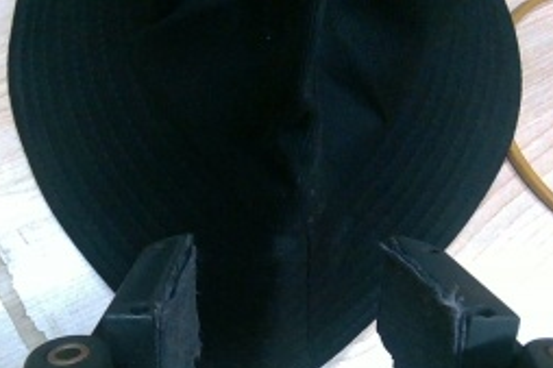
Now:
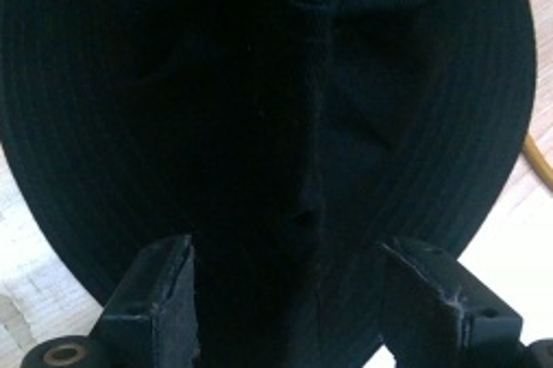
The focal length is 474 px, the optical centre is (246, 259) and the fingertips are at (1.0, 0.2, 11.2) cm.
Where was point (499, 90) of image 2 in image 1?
[491, 77]
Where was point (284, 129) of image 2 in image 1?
[288, 72]
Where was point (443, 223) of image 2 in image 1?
[433, 211]
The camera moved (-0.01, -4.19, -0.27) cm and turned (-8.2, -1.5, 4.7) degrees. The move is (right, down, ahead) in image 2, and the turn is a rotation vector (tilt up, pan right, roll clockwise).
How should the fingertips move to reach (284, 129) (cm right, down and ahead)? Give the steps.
In image 1: (288, 72)
Lens distortion: small
Without the rotation = (288, 72) rotated by (8.2, 1.5, -4.7) degrees = (284, -16)
Disparity in y = -16 − 129 = -145 px
Pixels from centre = -16 − 259 = -275 px
Depth = (focal length × move down − pixels from centre × move ahead) / disparity = (474 × (-4.19) − (-275) × (-0.27)) / (-145) = (-1986.06 − 74.25) / (-145) = -2060.31 / (-145) = 14.2 cm
Right of the camera = (x − centre x) × depth / focal length = (284 − 246) × 14.2 / 474 = 1.1 cm
Down from the camera = (y − centre y) × depth / focal length = (129 − 259) × 14.2 / 474 = -3.9 cm
Offset = (right, down, depth) − fingertips = (1.1, -3.9, 14.2) − (1.0, 0.2, 11.2) = (0.1, -4.1, 3.0) cm
If I closed now, would that point be between the fingertips? no
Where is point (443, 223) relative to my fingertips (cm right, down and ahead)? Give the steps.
In image 1: (433, 211)
Lens distortion: small
Without the rotation = (433, 211) rotated by (8.2, 1.5, -4.7) degrees = (445, 124)
Disparity in y = 124 − 223 = -99 px
Pixels from centre = 124 − 259 = -135 px
Depth = (focal length × move down − pixels from centre × move ahead) / disparity = (474 × (-4.19) − (-135) × (-0.27)) / (-99) = (-1986.06 − 36.45) / (-99) = -2022.51 / (-99) = 20.4 cm
Right of the camera = (x − centre x) × depth / focal length = (443 − 246) × 20.4 / 474 = 8.5 cm
Down from the camera = (y − centre y) × depth / focal length = (223 − 259) × 20.4 / 474 = -1.5 cm
Offset = (right, down, depth) − fingertips = (8.5, -1.5, 20.4) − (1.0, 0.2, 11.2) = (7.5, -1.7, 9.2) cm
If I closed now, would that point be between the fingertips? no
